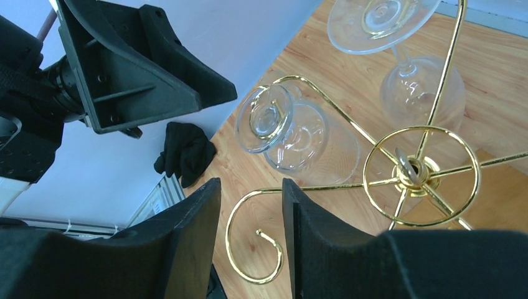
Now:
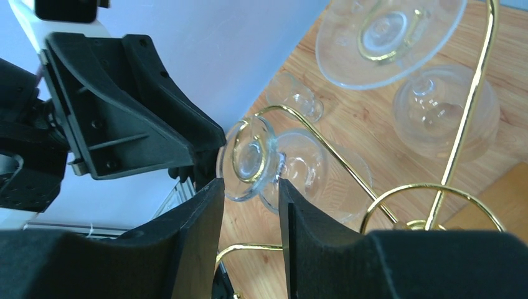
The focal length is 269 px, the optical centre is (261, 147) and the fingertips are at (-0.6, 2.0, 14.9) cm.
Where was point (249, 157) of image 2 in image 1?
[265, 118]
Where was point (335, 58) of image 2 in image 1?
[343, 33]
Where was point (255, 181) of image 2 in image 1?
[271, 138]
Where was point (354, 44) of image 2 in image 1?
[359, 23]
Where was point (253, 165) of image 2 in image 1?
[269, 125]
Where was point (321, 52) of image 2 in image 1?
[333, 27]
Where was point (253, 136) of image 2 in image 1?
[270, 100]
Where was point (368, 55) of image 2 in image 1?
[369, 30]
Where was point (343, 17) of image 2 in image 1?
[351, 2]
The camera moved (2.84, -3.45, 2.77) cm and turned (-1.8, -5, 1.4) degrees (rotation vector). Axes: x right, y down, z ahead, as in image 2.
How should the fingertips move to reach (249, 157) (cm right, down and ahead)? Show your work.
Same point in image 1: (265, 118)
Lens distortion: small
Without the rotation = (265, 118) rotated by (1.8, 5, -1.4) degrees = (288, 109)
Disparity in y = 109 - 157 = -48 px
Pixels from centre = 109 - 147 = -38 px
Depth = (focal length × move down - pixels from centre × move ahead) / disparity = (269 × (-3.45) - (-38) × 2.77) / (-48) = (-928.05 - (-105.26)) / (-48) = -822.79 / (-48) = 17.1 cm
Right of the camera = (x - centre x) × depth / focal length = (249 - 261) × 17.1 / 269 = -0.8 cm
Down from the camera = (y - centre y) × depth / focal length = (157 - 147) × 17.1 / 269 = 0.6 cm
From the fingertips = (right, down, depth) - fingertips = (-0.8, 0.6, 17.1) - (-0.6, 2.0, 14.9) = (-0.2, -1.4, 2.2) cm
Is that point where the fingertips would close? no
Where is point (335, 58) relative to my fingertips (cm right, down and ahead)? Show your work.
Same point in image 1: (343, 33)
Lens distortion: small
Without the rotation = (343, 33) rotated by (1.8, 5, -1.4) degrees = (368, 17)
Disparity in y = 17 - 58 = -41 px
Pixels from centre = 17 - 147 = -130 px
Depth = (focal length × move down - pixels from centre × move ahead) / disparity = (269 × (-3.45) - (-130) × 2.77) / (-41) = (-928.05 - (-360.1)) / (-41) = -567.95 / (-41) = 13.9 cm
Right of the camera = (x - centre x) × depth / focal length = (335 - 261) × 13.9 / 269 = 3.8 cm
Down from the camera = (y - centre y) × depth / focal length = (58 - 147) × 13.9 / 269 = -4.6 cm
From the fingertips = (right, down, depth) - fingertips = (3.8, -4.6, 13.9) - (-0.6, 2.0, 14.9) = (4.4, -6.6, -1.0) cm
Is that point where the fingertips would close? no
